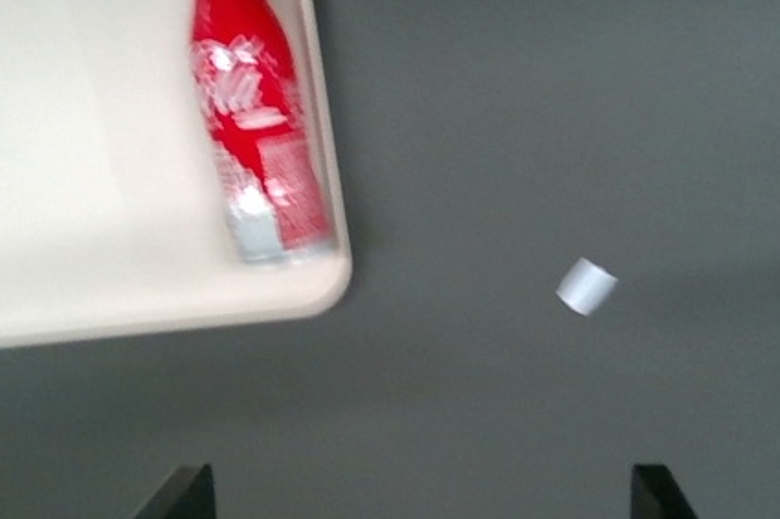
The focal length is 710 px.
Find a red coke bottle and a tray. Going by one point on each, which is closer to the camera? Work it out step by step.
Red coke bottle: pixel (241, 55), depth ≈ 35.9 cm
Tray: pixel (41, 193), depth ≈ 40.9 cm
Comparison: 35.9 < 40.9
Answer: red coke bottle
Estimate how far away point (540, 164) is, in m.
0.41
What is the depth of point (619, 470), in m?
0.46
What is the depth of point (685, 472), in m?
0.46
